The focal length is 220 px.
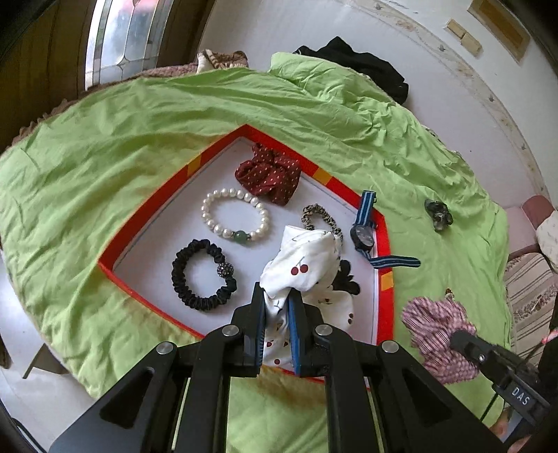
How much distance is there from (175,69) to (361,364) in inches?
27.83

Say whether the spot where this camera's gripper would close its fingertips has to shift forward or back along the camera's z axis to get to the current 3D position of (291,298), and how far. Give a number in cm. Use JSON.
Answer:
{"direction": "back", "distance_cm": 3.0}

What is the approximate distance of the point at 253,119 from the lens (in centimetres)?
34.0

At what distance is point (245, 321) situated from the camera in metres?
0.085

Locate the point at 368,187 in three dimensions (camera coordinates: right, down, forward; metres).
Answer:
(0.183, -0.091, 0.400)

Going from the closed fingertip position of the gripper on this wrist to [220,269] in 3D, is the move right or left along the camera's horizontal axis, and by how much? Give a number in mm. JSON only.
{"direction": "left", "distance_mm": 46}

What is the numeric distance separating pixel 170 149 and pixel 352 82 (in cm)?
55.5

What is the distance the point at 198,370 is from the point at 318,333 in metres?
0.046

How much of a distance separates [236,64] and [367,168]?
513 mm

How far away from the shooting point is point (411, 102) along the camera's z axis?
0.619 metres

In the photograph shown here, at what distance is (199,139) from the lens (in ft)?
0.836

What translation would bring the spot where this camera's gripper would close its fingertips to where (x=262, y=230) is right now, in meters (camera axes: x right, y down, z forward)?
(-0.015, -0.037, 0.078)

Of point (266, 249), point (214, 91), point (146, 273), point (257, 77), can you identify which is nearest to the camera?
point (146, 273)

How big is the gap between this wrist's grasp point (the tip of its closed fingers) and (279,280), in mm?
28

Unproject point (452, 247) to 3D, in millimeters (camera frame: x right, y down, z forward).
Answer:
(501, 42, 462)

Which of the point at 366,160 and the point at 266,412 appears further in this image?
the point at 366,160

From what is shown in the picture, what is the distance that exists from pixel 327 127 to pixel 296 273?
18.29 inches

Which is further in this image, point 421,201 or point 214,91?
point 421,201

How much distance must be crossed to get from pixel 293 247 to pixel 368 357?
66 mm

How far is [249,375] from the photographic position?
0.064 meters

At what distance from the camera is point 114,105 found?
0.220 meters

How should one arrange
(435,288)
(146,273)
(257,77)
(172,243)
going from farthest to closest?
(257,77) > (435,288) > (172,243) > (146,273)

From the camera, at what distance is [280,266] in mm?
109

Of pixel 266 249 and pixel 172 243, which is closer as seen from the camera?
pixel 172 243

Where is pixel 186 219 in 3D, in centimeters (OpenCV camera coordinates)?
(-8.4, -1.2, 18.5)

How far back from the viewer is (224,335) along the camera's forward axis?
2.91 inches

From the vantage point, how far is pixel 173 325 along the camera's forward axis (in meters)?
0.133
